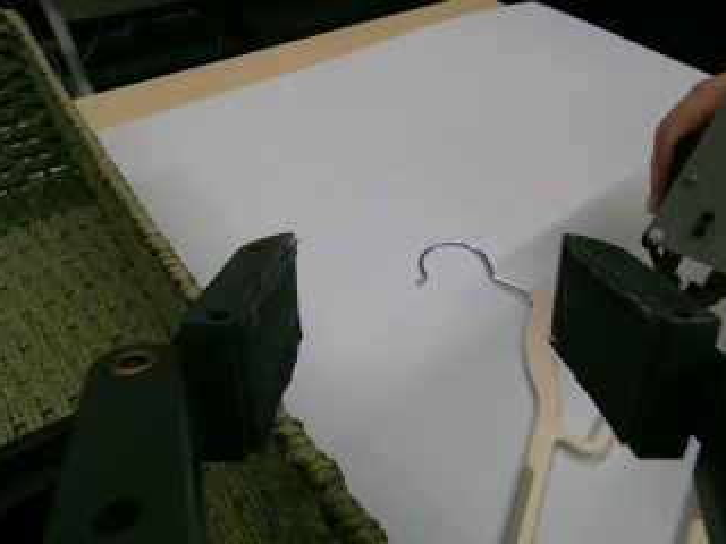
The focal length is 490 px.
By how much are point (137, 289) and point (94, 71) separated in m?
1.573

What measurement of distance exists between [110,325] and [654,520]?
0.304 m

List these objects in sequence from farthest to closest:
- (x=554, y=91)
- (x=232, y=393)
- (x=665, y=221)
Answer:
(x=554, y=91) > (x=665, y=221) > (x=232, y=393)

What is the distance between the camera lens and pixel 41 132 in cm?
34.6

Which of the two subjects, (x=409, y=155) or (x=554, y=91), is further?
(x=554, y=91)

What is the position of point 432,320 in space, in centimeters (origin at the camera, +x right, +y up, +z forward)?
(4.3, -3.0, 30.1)

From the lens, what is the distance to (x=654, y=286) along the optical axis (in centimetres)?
8.0

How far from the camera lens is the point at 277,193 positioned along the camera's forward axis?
0.375 metres

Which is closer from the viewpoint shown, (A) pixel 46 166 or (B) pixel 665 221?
(B) pixel 665 221

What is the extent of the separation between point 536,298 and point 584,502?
127 millimetres

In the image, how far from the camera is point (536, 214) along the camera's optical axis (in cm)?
37.0

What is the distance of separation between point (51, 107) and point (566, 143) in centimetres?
39.4

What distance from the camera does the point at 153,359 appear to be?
7.6cm

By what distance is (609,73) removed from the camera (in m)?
0.538

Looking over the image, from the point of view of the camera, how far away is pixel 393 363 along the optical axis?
27.9 cm

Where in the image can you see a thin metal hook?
(486, 261)

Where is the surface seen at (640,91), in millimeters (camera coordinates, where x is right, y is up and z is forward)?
(302, 196, 511)

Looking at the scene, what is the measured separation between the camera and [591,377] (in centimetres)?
8.9
